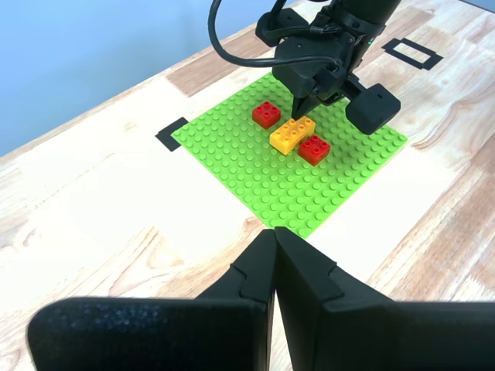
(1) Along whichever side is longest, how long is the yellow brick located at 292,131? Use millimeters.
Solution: ~66 mm.
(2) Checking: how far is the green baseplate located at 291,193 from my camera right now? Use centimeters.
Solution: ~39.9 cm.
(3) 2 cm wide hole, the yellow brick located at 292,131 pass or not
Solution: Nope.
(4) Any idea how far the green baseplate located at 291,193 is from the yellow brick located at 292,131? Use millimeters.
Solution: ~92 mm.
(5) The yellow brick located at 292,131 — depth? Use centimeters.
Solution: ~42.9 cm.
